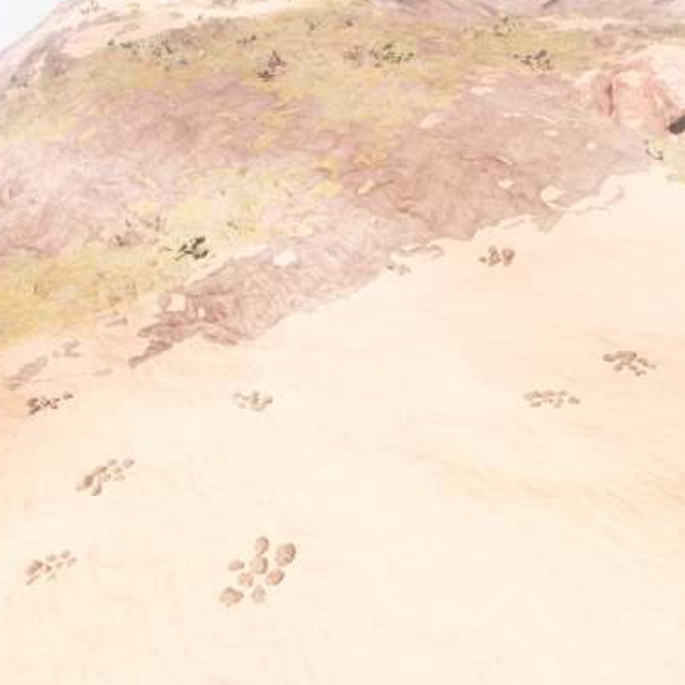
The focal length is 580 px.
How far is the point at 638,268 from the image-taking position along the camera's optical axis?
1150cm

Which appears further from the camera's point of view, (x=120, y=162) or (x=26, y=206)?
(x=120, y=162)

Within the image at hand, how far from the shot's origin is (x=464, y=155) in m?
14.4

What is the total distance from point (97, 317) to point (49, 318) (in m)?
0.87

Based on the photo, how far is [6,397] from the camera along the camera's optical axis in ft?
27.6

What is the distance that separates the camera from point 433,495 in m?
6.14

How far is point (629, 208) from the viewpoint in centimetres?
1390

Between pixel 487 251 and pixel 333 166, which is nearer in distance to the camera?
pixel 487 251

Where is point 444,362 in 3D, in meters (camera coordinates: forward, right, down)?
(8.88, 1.50, 0.31)

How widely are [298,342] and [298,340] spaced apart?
0.28 feet

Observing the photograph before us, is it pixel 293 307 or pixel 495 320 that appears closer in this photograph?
pixel 495 320

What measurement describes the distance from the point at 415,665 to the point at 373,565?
1051mm

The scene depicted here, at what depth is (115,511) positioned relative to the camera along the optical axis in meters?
6.35

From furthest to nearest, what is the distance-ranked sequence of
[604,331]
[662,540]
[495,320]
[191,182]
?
[191,182] > [495,320] > [604,331] > [662,540]

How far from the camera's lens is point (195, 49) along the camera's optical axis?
18.2 meters

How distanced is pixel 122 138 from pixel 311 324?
25.0ft

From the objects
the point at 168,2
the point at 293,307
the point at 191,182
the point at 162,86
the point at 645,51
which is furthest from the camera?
the point at 168,2

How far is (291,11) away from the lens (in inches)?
901

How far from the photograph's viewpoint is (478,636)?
15.0ft

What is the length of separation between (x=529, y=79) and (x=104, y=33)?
16.8 metres

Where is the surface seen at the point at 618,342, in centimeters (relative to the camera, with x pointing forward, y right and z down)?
(885, 401, 1)

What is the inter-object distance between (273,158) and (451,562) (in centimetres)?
1146

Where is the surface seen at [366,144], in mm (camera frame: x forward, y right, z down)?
(14444, 531, -4859)
